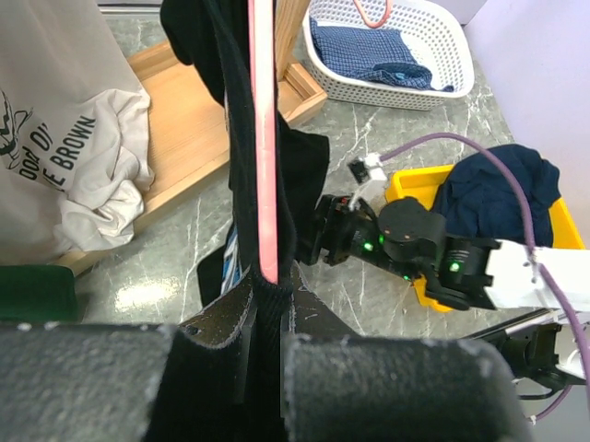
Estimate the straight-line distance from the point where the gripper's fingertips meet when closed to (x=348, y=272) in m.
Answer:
0.481

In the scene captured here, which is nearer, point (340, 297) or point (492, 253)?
point (492, 253)

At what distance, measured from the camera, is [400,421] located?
29 millimetres

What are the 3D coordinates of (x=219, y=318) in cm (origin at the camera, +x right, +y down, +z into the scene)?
(-1.7, 2.2, 8.3)

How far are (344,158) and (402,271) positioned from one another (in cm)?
29.7

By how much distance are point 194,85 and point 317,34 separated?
25.3cm

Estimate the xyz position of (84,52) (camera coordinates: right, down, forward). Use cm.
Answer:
(-27.8, -22.6, 47.3)

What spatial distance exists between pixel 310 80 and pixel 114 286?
0.474m

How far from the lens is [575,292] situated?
338 mm

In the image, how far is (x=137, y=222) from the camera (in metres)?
0.507

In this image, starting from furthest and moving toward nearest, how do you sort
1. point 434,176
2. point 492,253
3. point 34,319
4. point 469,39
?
point 469,39
point 434,176
point 492,253
point 34,319

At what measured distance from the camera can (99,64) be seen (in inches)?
19.84

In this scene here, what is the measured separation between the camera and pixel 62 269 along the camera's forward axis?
396mm

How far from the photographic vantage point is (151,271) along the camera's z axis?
53.3cm

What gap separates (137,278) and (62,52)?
31.1 cm

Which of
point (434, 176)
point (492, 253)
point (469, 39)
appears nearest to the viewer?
point (492, 253)

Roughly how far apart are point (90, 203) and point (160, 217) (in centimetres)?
11.4

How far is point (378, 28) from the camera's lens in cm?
78.2

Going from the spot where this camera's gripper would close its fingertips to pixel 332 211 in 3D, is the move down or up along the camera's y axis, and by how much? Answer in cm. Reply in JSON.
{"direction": "up", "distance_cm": 3.3}

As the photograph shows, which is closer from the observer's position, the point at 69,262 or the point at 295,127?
the point at 69,262

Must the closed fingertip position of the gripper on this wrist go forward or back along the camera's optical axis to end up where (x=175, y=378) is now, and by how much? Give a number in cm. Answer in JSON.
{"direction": "back", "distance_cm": 11.5}

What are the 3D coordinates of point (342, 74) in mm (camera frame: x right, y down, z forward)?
(90, -277, 668)

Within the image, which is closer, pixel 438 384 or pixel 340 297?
pixel 438 384

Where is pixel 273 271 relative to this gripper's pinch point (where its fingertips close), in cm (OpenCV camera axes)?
(0.0, -0.5, -5.1)

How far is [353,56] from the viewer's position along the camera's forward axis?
2.271 feet

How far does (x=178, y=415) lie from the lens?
3.6 cm

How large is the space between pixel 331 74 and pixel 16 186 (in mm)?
494
